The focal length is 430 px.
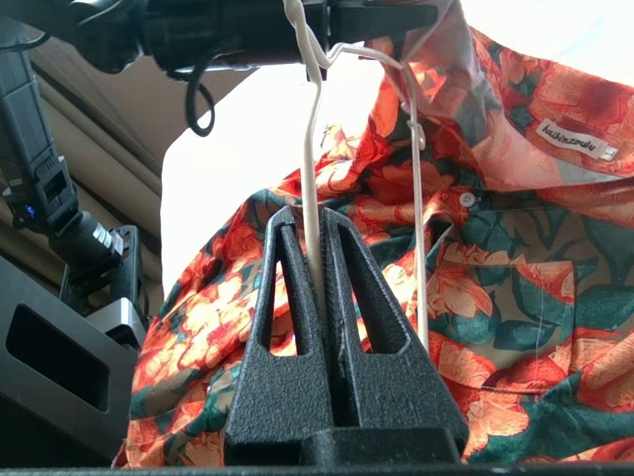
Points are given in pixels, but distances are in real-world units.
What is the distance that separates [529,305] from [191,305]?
1.234ft

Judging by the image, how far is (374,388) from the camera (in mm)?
74

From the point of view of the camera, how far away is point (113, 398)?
46.1 cm

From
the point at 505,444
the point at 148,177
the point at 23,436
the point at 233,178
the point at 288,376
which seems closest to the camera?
the point at 288,376

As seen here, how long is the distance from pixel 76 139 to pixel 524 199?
4.542 feet

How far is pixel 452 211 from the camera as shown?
0.38m

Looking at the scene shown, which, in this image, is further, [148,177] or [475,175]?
[148,177]

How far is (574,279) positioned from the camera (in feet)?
1.03

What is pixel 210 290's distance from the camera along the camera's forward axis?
522 millimetres

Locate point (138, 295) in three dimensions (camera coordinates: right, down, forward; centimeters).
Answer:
(-29.1, 9.4, 66.9)

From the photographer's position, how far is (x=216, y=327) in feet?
1.54

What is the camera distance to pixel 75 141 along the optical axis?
132.3cm

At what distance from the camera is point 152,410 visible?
437 mm

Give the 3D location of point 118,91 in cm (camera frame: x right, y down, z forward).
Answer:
(-66.0, -48.5, 135.9)

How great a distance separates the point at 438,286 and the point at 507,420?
0.353ft

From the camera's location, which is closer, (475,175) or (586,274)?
(586,274)

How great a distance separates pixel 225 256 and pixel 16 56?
33.8cm

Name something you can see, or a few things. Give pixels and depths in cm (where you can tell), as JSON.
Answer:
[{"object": "hanger", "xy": [309, 168]}, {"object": "shirt", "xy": [516, 251], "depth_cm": 34.7}]
